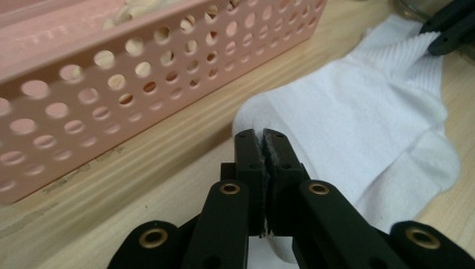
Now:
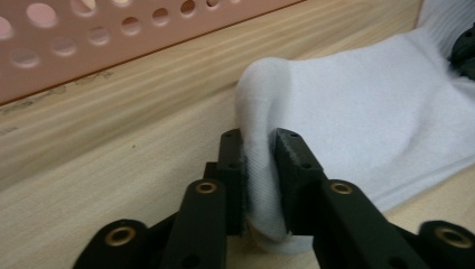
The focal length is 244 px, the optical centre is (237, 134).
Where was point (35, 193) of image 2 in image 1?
[78, 253]
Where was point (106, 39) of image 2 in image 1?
[118, 128]
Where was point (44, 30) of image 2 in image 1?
[75, 135]
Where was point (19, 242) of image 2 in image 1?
out of view
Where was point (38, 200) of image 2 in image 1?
[81, 258]
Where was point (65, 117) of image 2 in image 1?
[92, 189]
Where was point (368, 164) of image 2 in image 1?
hidden
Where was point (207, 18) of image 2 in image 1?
[192, 94]
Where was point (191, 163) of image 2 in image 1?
[190, 214]
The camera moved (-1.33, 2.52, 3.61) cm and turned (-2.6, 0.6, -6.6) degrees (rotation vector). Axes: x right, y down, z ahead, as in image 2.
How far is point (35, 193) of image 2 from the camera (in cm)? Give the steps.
In image 1: (78, 253)
Lens distortion: small
Corrected for the turn = (78, 253) rotated by (2.6, -0.6, 6.6) degrees = (66, 222)
Disparity in x = 66 - 35 = 31 px
Pixels from centre = 66 - 237 = -171 px
Depth = (focal length * move right - pixels from centre * move ahead) / disparity = (244 * (-1.33) - (-171) * 3.61) / 31 = (-324.52 - (-617.31)) / 31 = 292.79 / 31 = 9.4 cm
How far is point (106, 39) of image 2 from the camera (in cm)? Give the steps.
In image 1: (118, 128)
Lens distortion: small
Corrected for the turn = (118, 128) rotated by (2.6, -0.6, 6.6) degrees = (117, 103)
Disparity in y = 103 - 39 = 64 px
Pixels from centre = 103 - 134 = -31 px
Depth = (focal length * move down - pixels from centre * move ahead) / disparity = (244 * 2.52 - (-31) * 3.61) / 64 = (614.88 - (-111.91)) / 64 = 726.79 / 64 = 11.4 cm
